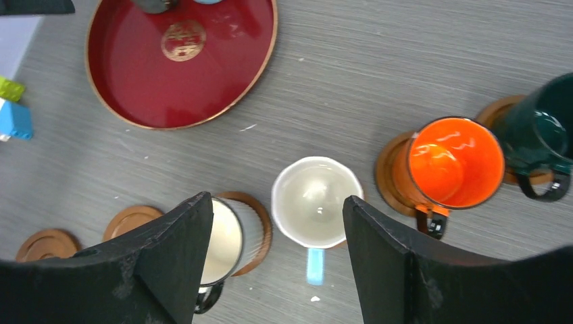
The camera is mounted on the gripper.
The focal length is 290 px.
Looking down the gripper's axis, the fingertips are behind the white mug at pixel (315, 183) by 8.2 centimetres.
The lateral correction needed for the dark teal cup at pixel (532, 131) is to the right.
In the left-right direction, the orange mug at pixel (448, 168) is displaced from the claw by 20.1 centimetres to the right.
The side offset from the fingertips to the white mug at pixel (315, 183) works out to 3.4 centimetres to the right.
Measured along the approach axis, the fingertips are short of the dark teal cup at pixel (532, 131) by 11.5 centimetres.
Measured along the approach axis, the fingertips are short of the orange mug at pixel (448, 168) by 13.8 centimetres.
